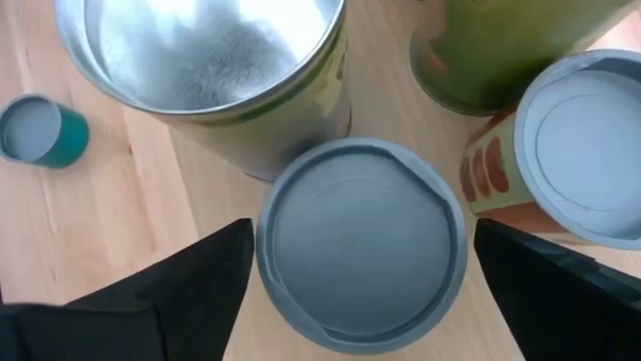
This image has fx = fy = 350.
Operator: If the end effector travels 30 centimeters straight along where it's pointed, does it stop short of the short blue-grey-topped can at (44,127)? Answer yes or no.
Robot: no
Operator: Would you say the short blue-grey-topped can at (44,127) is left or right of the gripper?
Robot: left
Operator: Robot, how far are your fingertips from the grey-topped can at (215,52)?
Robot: around 6.7 centimeters
